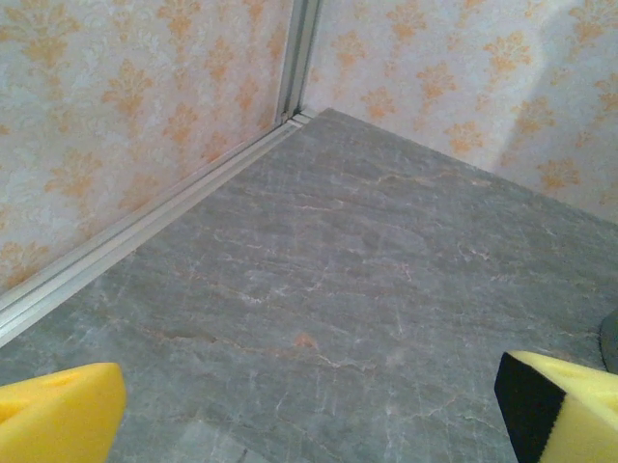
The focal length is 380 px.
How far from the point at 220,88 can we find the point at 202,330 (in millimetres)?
327

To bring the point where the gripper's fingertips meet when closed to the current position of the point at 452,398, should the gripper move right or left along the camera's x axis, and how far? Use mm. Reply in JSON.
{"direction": "right", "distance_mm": 112}

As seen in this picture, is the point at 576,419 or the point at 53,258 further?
the point at 53,258

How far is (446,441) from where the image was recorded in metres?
0.264

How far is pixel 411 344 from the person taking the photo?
1.047 ft

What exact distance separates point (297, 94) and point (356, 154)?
0.180 metres

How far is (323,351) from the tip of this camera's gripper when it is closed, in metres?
0.213

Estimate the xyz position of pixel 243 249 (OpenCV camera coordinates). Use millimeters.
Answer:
(-58, 16, 363)

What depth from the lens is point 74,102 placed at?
313mm

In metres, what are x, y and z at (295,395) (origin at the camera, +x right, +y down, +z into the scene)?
(-0.006, 0.115, 0.267)

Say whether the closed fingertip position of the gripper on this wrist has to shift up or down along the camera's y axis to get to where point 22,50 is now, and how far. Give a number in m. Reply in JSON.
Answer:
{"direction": "up", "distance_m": 0.160}

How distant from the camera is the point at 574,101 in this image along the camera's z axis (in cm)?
49.4

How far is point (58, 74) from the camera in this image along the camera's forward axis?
29.0cm

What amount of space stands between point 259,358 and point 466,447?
15.9 cm

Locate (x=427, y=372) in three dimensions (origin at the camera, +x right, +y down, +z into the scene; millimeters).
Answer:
(98, 112, 302)

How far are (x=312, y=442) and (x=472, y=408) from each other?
129 mm

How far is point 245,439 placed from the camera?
0.240 metres

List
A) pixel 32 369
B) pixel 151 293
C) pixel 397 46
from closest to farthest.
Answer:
pixel 32 369, pixel 151 293, pixel 397 46

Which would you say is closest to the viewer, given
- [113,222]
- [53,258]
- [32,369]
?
[32,369]

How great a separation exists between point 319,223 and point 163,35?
242 millimetres

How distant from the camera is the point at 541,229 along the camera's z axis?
0.495 metres

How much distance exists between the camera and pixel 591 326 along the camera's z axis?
1.235 ft

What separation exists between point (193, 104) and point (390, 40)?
306 millimetres

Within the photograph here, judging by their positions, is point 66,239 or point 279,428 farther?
point 66,239

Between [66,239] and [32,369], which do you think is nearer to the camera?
[32,369]

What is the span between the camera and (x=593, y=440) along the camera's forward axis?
0.064 m

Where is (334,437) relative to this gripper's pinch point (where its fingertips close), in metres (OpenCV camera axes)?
(0.019, 0.102, 0.158)
